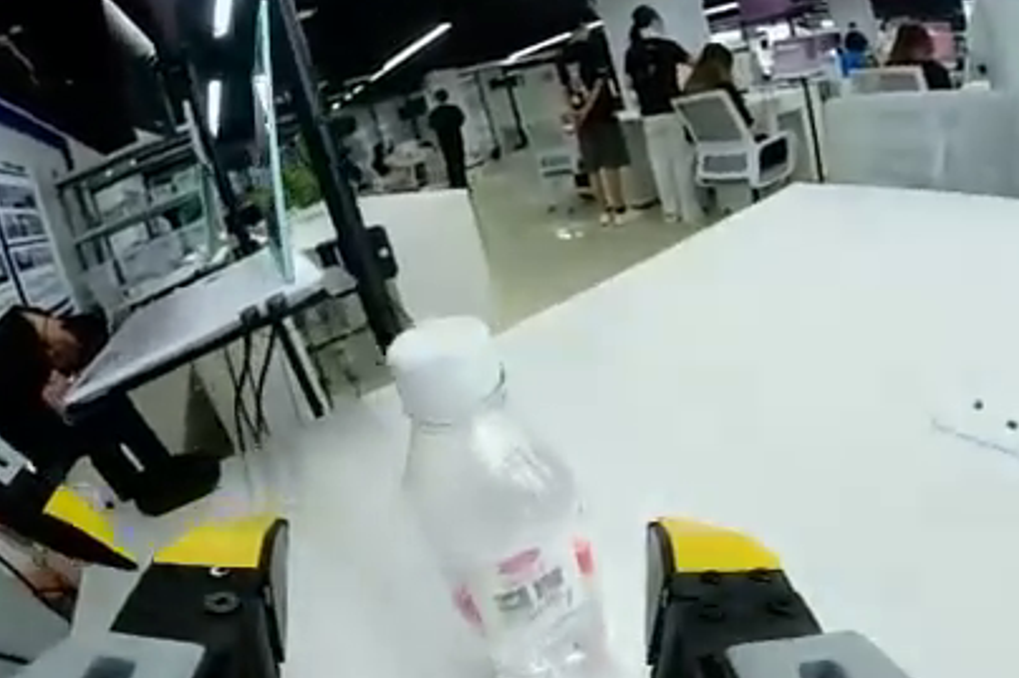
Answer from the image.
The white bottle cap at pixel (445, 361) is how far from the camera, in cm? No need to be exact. roughly 15 centimeters
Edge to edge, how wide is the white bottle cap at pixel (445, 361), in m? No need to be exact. roughly 0.03 meters
